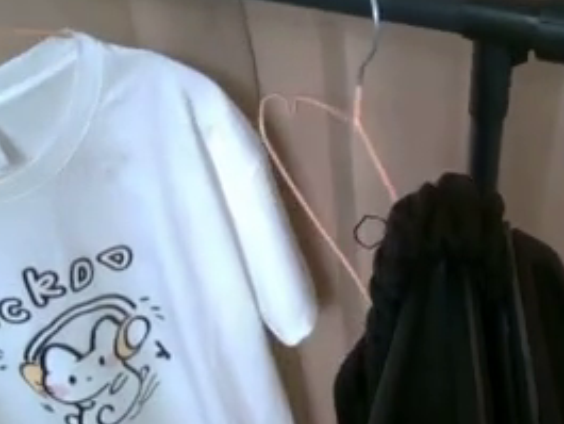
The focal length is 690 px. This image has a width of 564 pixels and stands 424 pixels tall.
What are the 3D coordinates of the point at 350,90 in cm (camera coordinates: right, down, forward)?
(6.7, -11.5, 68.0)

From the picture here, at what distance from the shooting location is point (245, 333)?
0.85 metres

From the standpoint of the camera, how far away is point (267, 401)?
0.93 meters

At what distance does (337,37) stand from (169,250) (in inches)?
10.97

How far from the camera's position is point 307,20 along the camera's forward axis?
745 millimetres

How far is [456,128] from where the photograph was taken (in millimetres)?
710

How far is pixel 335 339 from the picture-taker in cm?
98.7

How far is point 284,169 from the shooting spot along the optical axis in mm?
854

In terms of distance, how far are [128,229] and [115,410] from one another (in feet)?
0.81

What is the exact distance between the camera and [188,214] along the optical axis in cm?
73.6

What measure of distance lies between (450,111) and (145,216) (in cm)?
32.4

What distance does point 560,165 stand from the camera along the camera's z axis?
0.63m

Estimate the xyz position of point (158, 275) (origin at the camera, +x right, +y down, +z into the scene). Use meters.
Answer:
(-0.129, 0.071, 0.790)

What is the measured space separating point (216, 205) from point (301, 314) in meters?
0.17

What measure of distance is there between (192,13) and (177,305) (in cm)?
31.2

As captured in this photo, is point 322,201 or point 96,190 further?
point 322,201

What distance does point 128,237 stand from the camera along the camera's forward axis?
0.75m

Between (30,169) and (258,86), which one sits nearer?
(30,169)

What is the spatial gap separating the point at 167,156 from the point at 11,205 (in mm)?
139

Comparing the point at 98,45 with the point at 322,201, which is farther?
the point at 322,201

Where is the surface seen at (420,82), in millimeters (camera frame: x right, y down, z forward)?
(137, -128, 689)
